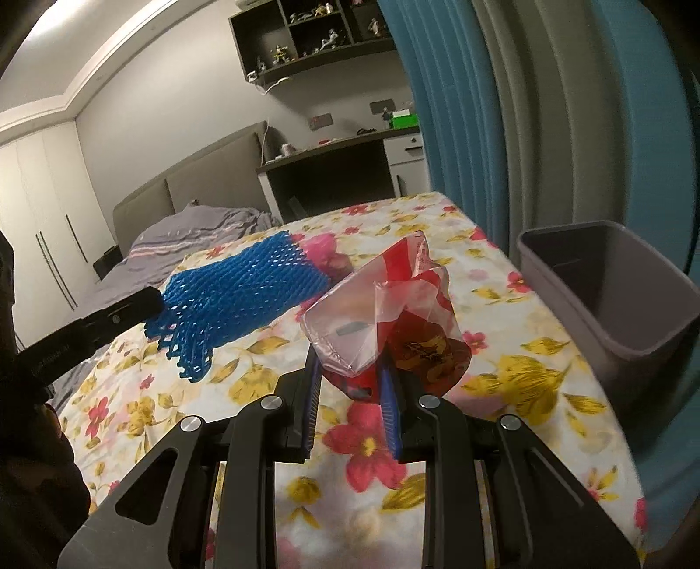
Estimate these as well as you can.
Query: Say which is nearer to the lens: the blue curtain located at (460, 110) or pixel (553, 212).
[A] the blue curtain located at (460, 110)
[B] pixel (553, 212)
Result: B
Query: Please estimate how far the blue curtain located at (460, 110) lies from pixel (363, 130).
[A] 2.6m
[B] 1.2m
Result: B
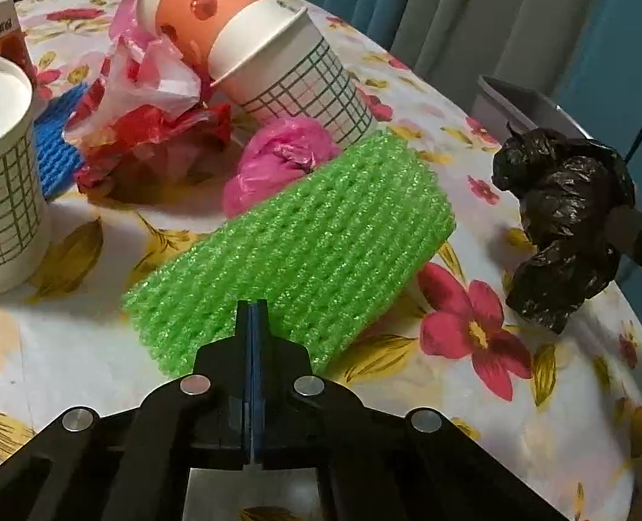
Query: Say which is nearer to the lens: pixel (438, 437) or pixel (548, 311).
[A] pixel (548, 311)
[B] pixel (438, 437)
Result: B
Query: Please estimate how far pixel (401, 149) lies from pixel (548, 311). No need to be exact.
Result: 0.1m
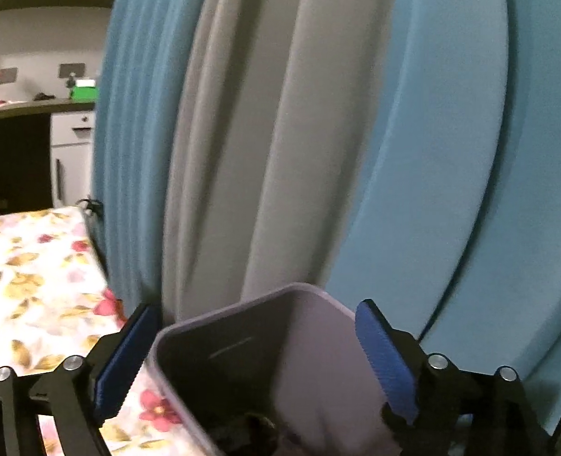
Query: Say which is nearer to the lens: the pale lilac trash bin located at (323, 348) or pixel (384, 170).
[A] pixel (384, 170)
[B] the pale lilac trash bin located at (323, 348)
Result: A
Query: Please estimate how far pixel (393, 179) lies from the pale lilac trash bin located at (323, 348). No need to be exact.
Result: 0.2m
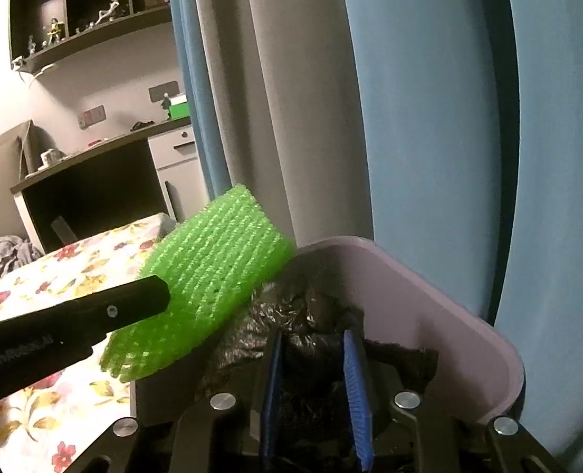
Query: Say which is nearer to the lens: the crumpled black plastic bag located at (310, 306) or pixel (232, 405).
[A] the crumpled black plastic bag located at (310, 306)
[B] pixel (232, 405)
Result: B
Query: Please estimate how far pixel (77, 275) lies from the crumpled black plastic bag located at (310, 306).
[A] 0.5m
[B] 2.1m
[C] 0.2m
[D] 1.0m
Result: A
